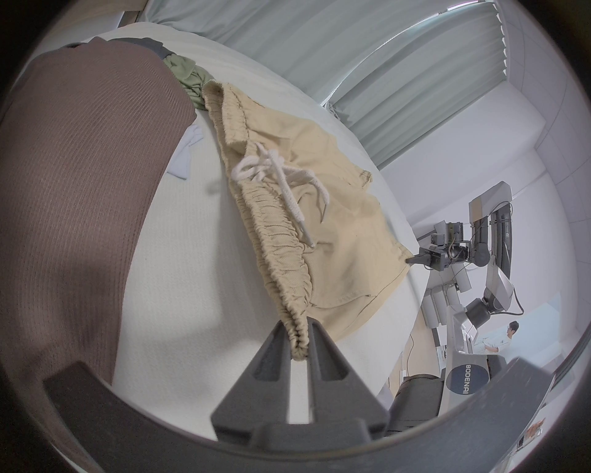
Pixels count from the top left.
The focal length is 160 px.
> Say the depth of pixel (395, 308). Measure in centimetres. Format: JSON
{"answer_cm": 26.5}
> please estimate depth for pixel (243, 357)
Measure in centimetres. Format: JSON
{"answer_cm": 8.8}
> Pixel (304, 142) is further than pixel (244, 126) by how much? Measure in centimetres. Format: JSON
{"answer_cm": 10.0}
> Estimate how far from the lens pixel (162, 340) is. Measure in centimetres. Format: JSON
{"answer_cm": 6.4}
